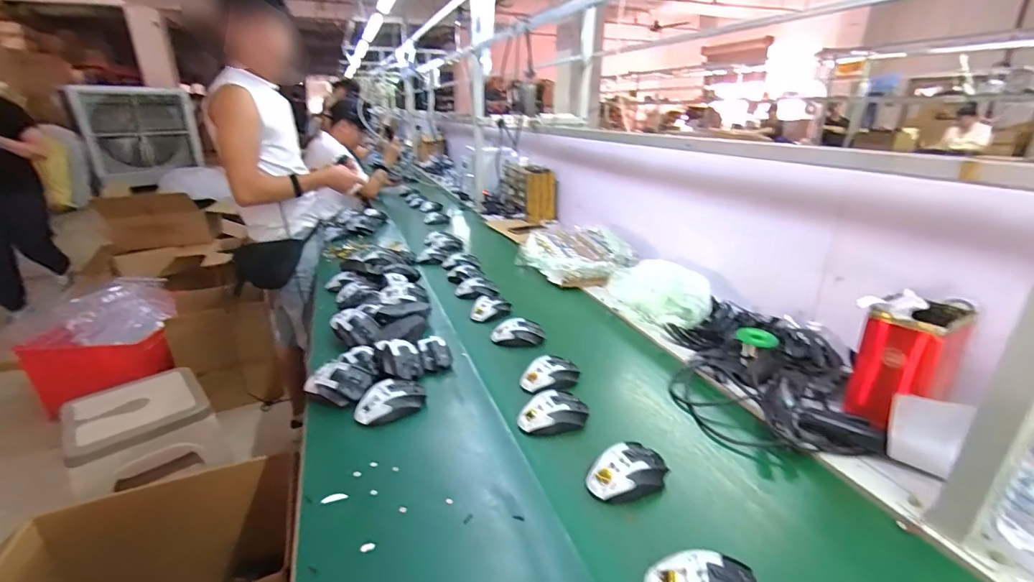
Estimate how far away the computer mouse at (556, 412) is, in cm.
73.6
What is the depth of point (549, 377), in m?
0.828
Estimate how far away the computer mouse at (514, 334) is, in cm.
100.1
